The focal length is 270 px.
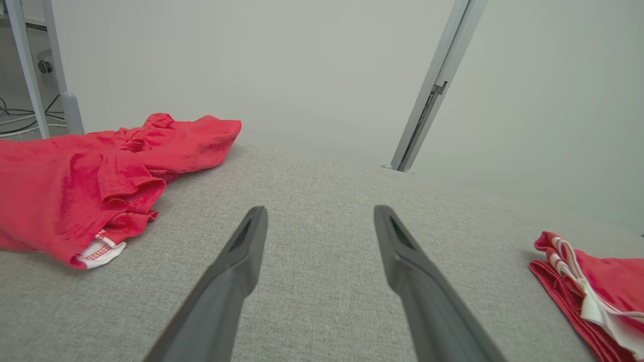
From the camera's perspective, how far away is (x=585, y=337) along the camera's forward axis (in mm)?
210

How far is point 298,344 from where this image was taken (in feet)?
0.553

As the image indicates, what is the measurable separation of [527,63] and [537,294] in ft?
2.197

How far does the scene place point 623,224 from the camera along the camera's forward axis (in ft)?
2.877

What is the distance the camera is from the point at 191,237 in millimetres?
228

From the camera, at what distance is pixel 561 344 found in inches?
8.09

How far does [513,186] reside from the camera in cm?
84.0

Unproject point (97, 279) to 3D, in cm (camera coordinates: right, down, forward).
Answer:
(-15.7, 6.9, 18.0)

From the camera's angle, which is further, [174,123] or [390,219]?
[174,123]

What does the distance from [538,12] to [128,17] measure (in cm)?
100.3

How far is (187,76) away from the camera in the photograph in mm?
737

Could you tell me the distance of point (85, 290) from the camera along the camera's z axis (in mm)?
172

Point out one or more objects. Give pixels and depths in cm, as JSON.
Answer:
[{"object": "garment", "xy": [622, 291], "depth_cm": 24.0}]

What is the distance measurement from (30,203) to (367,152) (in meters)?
0.724

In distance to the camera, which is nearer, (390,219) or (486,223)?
(390,219)

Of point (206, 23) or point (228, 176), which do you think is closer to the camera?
point (228, 176)

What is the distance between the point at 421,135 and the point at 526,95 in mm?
291

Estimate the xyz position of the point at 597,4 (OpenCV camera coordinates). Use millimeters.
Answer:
(655, -425, 596)
